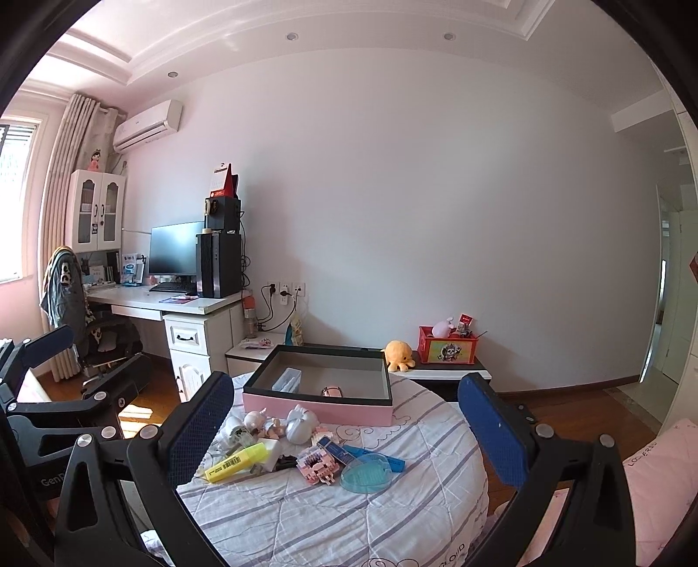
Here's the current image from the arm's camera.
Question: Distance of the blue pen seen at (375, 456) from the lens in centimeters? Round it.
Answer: 35 cm

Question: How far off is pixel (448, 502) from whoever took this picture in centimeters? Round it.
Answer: 26 cm

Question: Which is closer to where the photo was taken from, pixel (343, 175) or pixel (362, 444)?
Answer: Pixel (362, 444)

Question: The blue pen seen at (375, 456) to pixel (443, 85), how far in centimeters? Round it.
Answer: 210 cm

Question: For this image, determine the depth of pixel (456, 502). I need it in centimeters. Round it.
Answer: 26 cm

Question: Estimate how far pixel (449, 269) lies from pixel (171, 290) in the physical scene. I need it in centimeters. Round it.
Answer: 182 cm

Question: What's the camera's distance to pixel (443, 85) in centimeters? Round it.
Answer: 134 cm

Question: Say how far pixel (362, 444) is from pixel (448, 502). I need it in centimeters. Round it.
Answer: 18 cm

